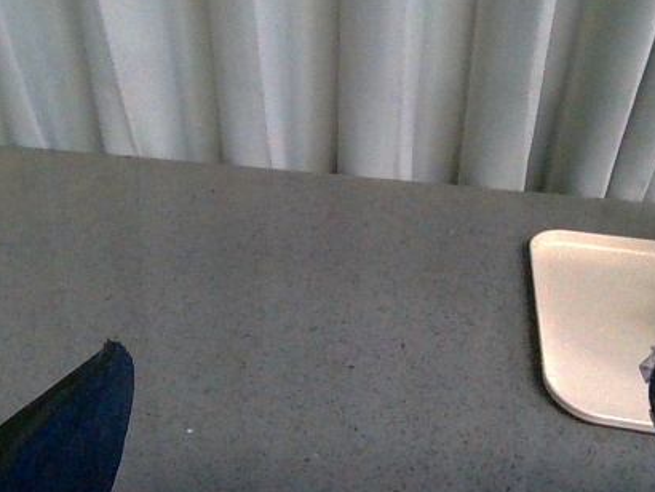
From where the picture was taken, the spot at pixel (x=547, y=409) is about 415 mm away.
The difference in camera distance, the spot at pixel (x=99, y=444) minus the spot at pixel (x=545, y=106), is -568 mm.
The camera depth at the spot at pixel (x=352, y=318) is 493 mm.
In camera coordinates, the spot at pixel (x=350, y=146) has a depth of 696 mm.
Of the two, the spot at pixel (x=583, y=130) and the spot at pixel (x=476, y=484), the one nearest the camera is the spot at pixel (x=476, y=484).
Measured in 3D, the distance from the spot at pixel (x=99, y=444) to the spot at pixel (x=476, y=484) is 318 mm.
